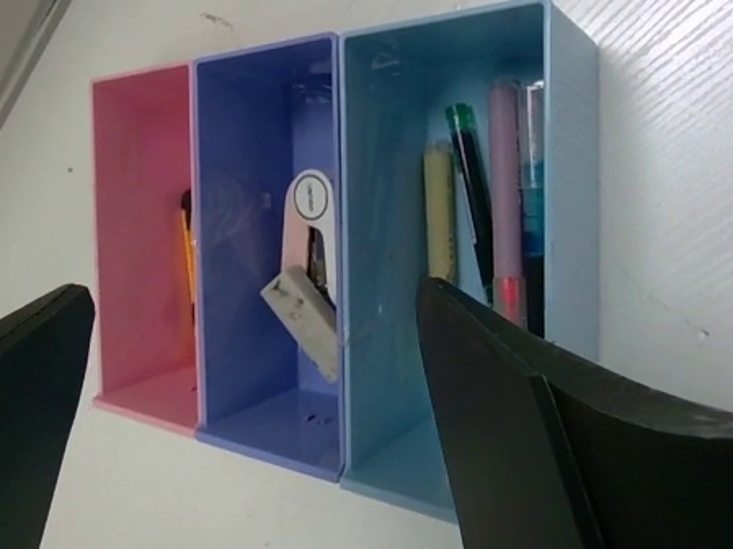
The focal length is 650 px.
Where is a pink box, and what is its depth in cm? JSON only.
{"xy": [139, 108], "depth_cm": 34.5}
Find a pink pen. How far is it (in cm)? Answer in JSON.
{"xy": [506, 213], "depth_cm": 25.2}
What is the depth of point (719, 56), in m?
0.222
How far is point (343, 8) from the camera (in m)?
0.317
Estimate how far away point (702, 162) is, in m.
0.226
